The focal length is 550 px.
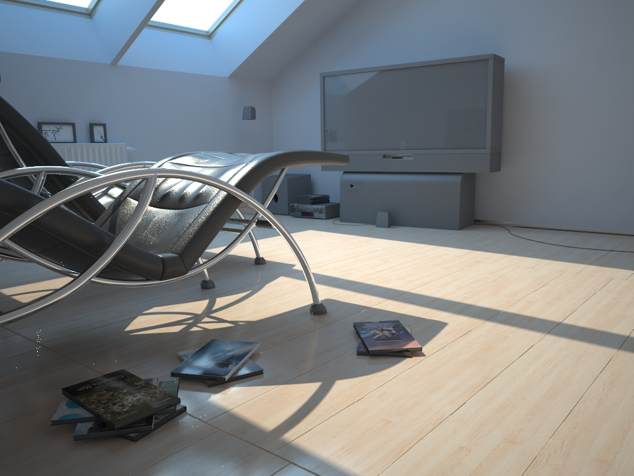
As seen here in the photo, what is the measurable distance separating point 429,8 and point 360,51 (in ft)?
2.78

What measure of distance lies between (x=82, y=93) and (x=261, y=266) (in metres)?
2.58

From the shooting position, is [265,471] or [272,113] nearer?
[265,471]

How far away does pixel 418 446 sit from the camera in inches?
52.7

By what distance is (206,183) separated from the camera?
1887 millimetres

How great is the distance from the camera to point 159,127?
17.7 feet

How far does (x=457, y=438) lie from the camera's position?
1.37m

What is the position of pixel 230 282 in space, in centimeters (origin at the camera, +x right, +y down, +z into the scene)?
(-48, 25, 302)

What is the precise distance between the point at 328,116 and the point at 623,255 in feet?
9.55

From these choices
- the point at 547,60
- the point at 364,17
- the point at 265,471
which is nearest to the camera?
the point at 265,471

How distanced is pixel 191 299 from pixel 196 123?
3.44m

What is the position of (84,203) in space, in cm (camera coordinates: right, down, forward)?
(-111, -16, 262)

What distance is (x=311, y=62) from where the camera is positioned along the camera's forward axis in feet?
20.0

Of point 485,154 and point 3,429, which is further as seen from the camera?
point 485,154

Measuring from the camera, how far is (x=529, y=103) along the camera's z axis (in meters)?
4.67

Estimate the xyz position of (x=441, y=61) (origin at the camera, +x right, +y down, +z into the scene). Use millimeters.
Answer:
(1051, -1497, 4649)

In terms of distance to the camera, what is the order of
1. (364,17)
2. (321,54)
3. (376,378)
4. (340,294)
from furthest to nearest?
1. (321,54)
2. (364,17)
3. (340,294)
4. (376,378)

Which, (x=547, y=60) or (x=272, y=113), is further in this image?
(x=272, y=113)

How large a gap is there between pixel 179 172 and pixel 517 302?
1656mm

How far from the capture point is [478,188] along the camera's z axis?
5054 millimetres

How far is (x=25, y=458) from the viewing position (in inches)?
51.8

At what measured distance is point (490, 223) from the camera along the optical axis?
16.5ft

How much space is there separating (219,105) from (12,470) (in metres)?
5.08
